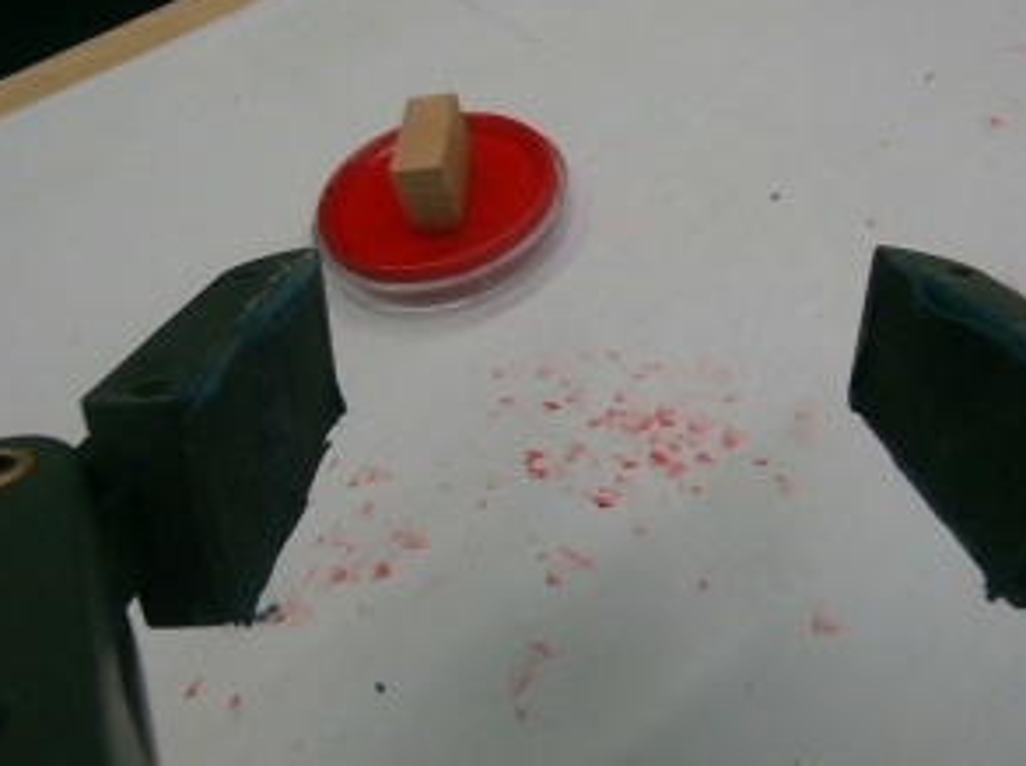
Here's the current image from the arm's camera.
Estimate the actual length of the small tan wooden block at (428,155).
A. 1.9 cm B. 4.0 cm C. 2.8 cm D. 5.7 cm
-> B
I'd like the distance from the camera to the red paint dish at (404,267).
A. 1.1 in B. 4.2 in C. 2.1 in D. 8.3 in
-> D
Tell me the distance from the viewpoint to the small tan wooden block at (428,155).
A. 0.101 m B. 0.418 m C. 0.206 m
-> C
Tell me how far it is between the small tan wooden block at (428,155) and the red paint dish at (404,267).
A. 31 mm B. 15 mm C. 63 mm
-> A
